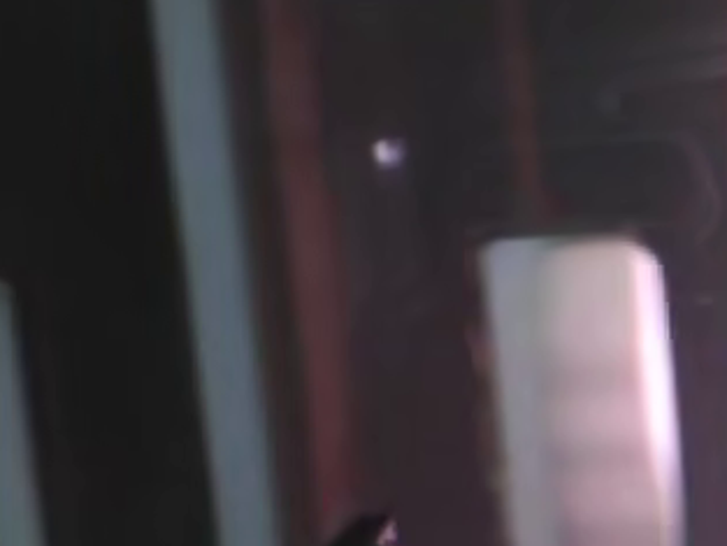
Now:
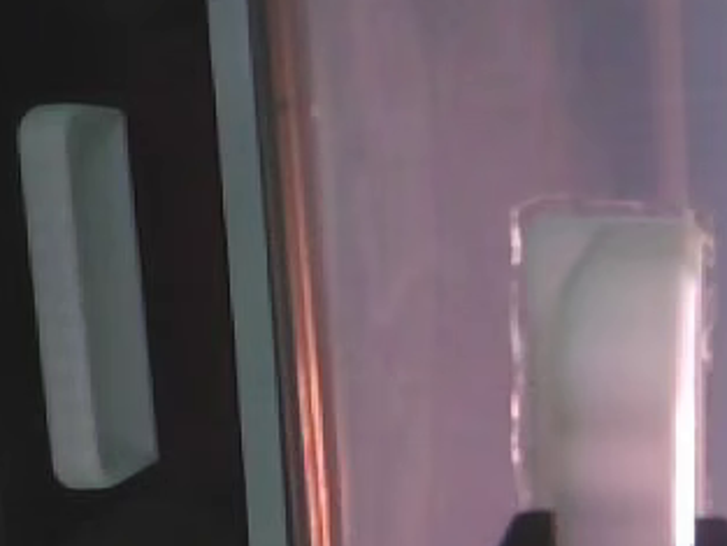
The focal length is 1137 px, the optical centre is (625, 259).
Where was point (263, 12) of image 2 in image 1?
out of view
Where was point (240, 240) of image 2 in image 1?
out of view
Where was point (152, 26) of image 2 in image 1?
out of view
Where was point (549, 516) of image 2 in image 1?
on the gripper
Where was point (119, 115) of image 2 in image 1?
out of view
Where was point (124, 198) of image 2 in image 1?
out of view
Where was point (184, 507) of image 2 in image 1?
out of view
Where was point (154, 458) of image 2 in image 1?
out of view
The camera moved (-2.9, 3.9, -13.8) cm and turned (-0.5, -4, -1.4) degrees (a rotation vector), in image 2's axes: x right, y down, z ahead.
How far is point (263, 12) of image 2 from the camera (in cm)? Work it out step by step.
In image 1: out of view, so can't triangulate
Depth by eye ≈ 30.2 cm
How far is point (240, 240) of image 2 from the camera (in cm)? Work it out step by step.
In image 1: out of view, so can't triangulate
Depth by eye ≈ 30.5 cm
